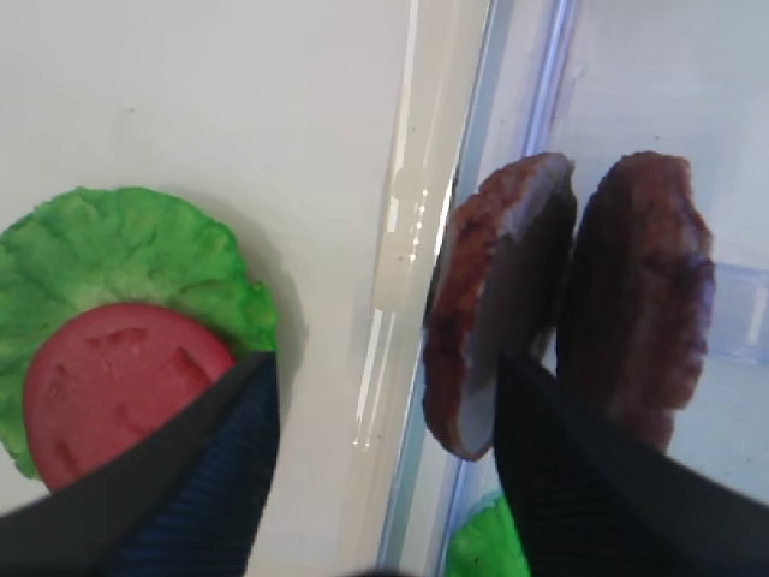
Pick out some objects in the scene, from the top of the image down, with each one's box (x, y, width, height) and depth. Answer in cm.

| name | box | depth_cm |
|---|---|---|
| clear plastic container | [381, 0, 388, 575] | 20.9 |
| brown meat patty | [556, 151, 159, 300] | 13.0 |
| brown meat patty | [423, 153, 154, 306] | 13.8 |
| green lettuce leaf | [0, 188, 278, 289] | 21.6 |
| red tomato slice | [24, 304, 209, 186] | 20.9 |
| green lettuce leaf | [445, 498, 85, 79] | 22.1 |

